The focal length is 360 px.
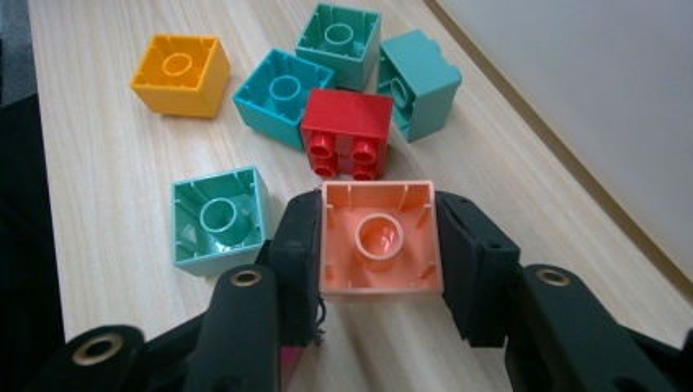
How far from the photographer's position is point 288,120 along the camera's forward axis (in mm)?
140

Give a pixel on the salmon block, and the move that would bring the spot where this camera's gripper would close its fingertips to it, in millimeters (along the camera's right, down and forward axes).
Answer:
[380,239], offset (1, 3, -16)

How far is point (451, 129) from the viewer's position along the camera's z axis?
0.529 ft

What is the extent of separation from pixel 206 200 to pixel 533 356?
0.119m

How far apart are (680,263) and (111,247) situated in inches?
8.32

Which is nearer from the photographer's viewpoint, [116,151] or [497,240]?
[497,240]

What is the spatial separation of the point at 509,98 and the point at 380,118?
0.079 meters

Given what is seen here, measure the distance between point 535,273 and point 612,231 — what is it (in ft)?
0.321

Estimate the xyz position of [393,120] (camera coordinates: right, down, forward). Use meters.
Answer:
(0.022, -0.036, 0.165)

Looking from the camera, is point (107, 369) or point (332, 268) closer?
point (107, 369)

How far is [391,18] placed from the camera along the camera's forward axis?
19.3 centimetres

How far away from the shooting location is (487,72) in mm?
175

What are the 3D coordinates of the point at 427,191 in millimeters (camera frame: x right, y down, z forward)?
(23, -1, 98)

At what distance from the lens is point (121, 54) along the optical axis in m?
0.191

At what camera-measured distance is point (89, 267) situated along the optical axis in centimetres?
14.1

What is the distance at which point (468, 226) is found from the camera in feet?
0.262

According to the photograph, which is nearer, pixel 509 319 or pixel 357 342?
pixel 509 319

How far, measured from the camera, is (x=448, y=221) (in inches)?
3.39
